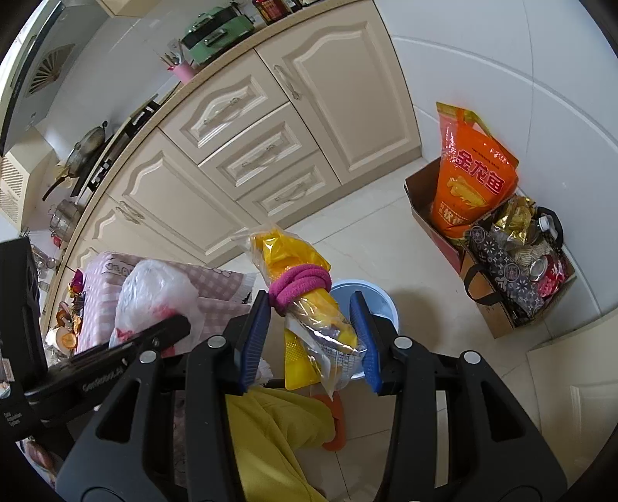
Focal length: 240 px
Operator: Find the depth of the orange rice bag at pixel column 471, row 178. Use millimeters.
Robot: Around 524 mm
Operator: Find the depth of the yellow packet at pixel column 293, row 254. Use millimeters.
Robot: Around 127 mm
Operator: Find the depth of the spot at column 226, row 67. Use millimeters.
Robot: Around 546 mm
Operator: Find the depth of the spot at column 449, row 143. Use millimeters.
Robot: Around 548 mm
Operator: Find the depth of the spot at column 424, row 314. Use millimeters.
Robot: Around 682 mm
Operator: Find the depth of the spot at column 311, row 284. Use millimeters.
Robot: Around 114 mm
